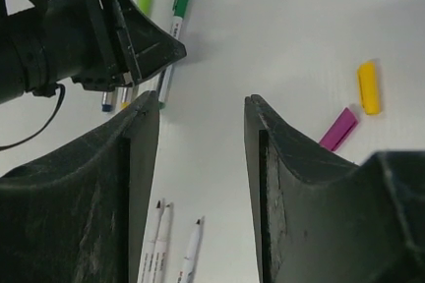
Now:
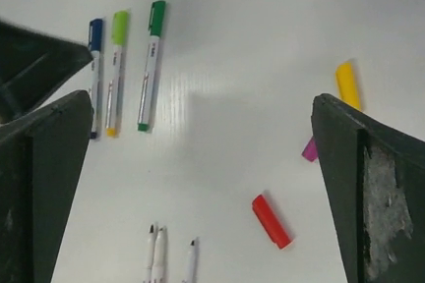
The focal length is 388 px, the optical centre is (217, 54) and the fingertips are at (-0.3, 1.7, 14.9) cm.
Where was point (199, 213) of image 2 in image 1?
[206, 194]
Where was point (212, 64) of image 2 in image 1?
[234, 50]
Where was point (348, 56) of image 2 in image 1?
[371, 57]
